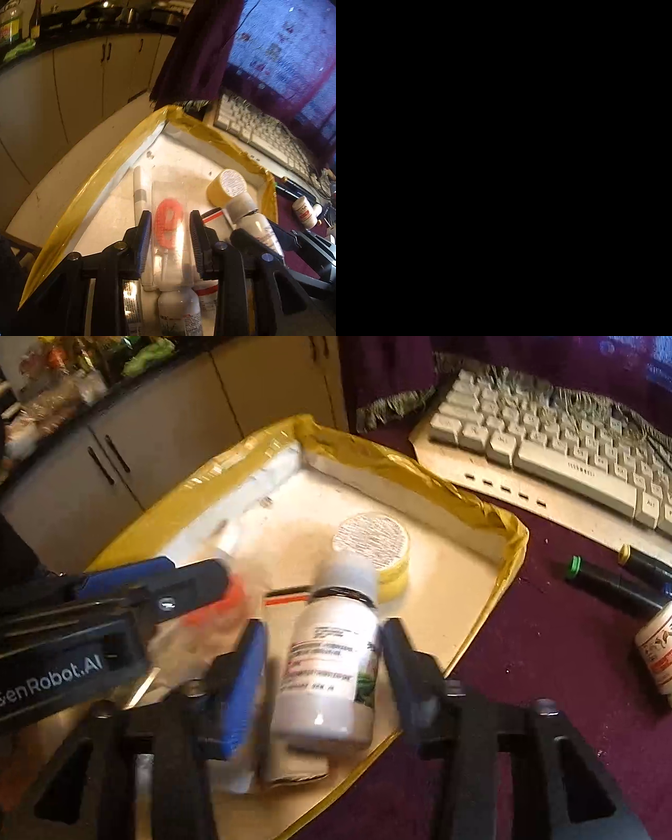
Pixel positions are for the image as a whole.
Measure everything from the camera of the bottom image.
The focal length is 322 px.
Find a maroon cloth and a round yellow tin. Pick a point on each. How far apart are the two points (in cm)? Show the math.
Maroon cloth: at (569, 666), depth ~ 12.3 cm
Round yellow tin: at (381, 548), depth ~ 15.8 cm
Gap in the image plane ~ 11.9 cm
Depth gap = 15.8 - 12.3 = 3.5 cm
Distance = sqrt(gap in the image plane**2 + depth gap**2) = sqrt(11.9**2 + 3.5**2) = 12.4 cm
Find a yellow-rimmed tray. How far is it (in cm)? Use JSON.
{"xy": [514, 535], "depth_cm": 14.5}
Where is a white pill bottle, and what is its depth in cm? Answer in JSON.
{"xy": [331, 655], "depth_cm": 10.0}
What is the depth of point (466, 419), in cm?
23.1
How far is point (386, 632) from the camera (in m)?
0.110
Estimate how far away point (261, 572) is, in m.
0.201
